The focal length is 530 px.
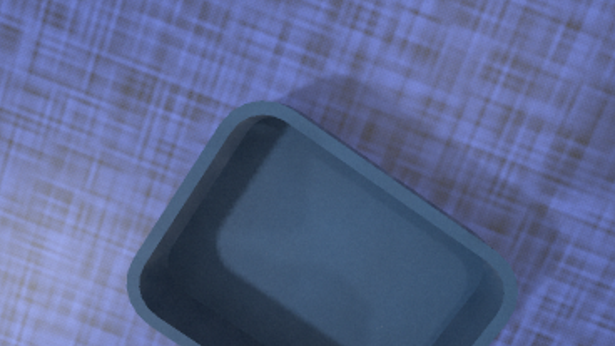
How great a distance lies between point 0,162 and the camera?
21.8 centimetres

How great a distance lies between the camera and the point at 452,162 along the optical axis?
204 millimetres

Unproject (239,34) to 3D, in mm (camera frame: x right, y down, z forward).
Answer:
(-25, -52, 206)

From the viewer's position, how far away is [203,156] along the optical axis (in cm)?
17.8

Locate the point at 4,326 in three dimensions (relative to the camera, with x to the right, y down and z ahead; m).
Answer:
(-0.128, 0.065, 0.225)

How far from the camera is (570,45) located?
0.644 ft

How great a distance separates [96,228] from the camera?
0.218m

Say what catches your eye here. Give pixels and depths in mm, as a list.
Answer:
- tray (316,268): 208 mm

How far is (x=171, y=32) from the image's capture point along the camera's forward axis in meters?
0.208

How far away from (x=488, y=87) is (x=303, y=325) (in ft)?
0.381

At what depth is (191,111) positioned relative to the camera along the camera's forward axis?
0.689 ft

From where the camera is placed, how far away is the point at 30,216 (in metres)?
0.220
